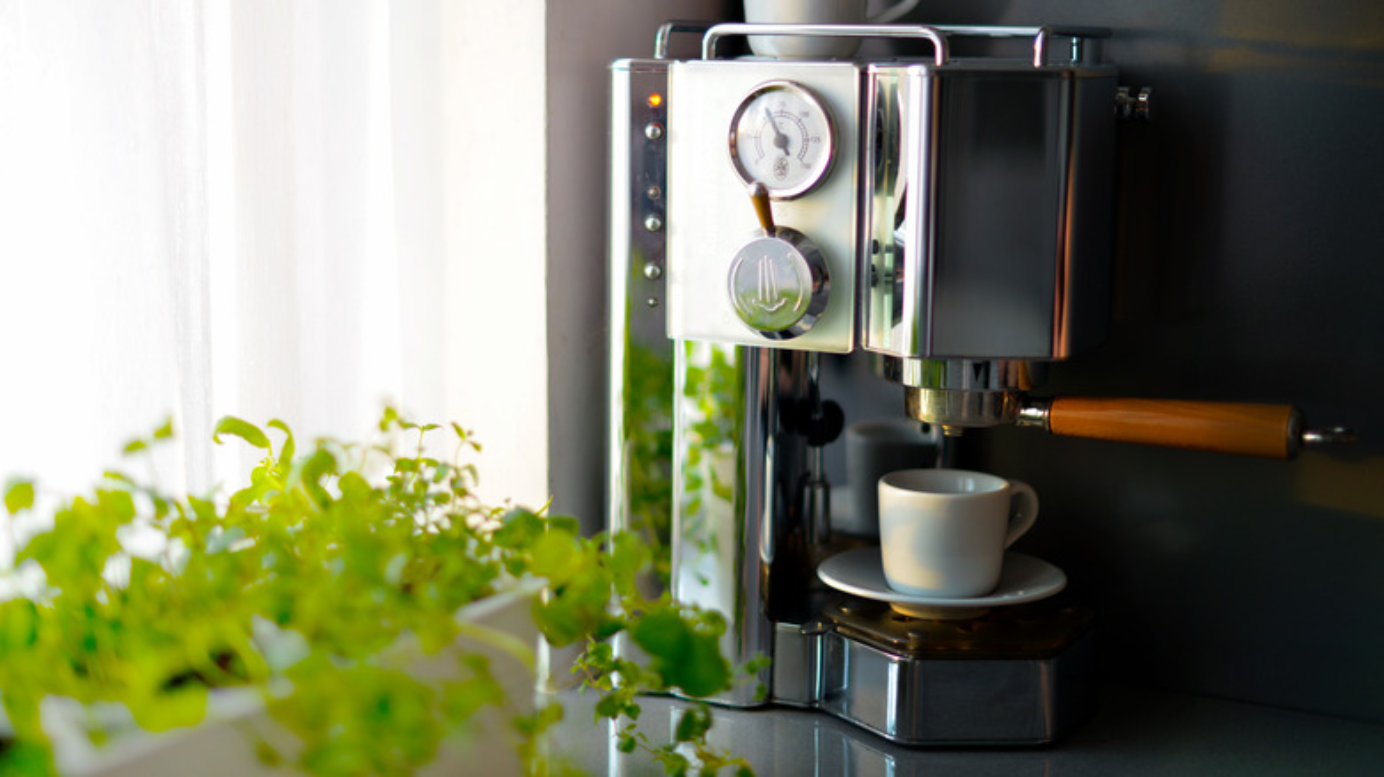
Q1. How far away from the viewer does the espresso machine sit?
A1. 953 mm.

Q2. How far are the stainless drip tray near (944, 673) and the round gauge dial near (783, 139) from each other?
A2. 263 mm.

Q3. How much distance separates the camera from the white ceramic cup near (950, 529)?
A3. 985 mm.

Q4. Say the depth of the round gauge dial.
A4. 963 mm.

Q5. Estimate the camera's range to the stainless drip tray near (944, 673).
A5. 981 mm.

